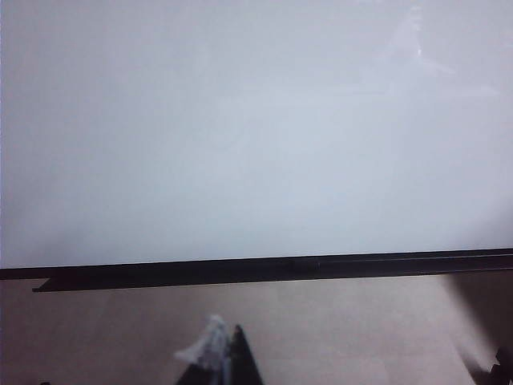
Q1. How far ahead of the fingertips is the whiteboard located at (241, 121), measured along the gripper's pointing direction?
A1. 30.7 cm

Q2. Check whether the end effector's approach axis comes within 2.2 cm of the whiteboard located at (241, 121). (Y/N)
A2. N

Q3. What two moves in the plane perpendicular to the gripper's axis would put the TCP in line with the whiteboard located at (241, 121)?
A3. left by 1.7 cm, down by 4.0 cm

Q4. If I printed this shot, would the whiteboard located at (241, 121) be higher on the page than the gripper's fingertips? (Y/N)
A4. Y

